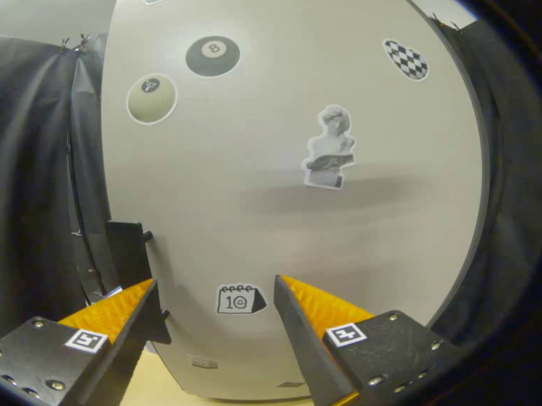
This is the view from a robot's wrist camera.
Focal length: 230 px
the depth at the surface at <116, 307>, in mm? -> Roughly 91 mm.
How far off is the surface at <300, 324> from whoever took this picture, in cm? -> Roughly 10.2 cm.
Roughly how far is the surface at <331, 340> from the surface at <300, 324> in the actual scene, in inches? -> Roughly 1.1 in.
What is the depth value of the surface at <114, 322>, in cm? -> Roughly 7.8 cm.
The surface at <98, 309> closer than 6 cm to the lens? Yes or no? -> No.
